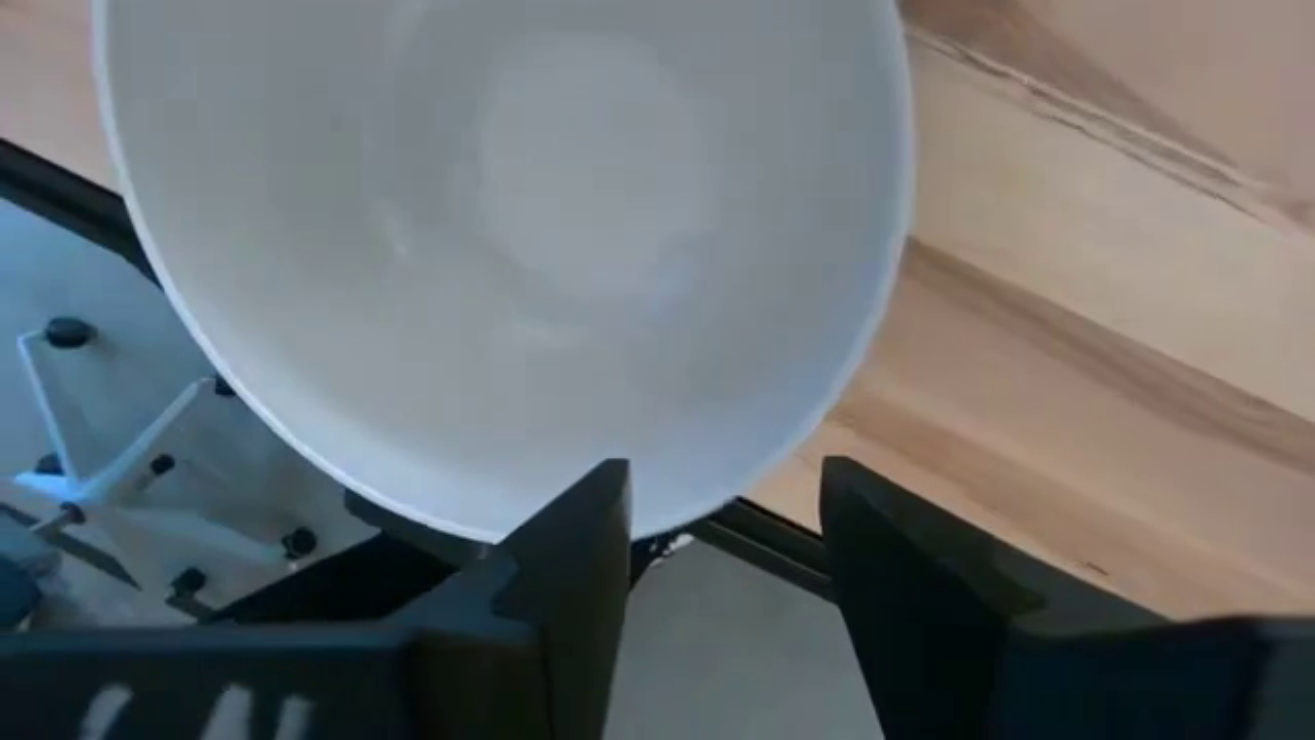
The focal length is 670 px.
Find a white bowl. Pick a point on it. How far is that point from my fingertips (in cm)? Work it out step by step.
Where the fingertips would meet: pixel (733, 487), depth ≈ 10.9 cm
White bowl: pixel (522, 216), depth ≈ 18.7 cm
Ahead = object depth - fingertip depth = 18.7 - 10.9 = 7.8 cm
Right of the fingertips ≈ -5.1 cm
Down from the fingertips ≈ -6.3 cm
Straight-line distance = √(ahead² + right² + down²) = √(7.8² + (-5.1)² + (-6.3)²) = 11.2 cm
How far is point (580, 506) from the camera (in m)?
0.085
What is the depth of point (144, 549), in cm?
153.8
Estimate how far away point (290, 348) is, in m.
0.154
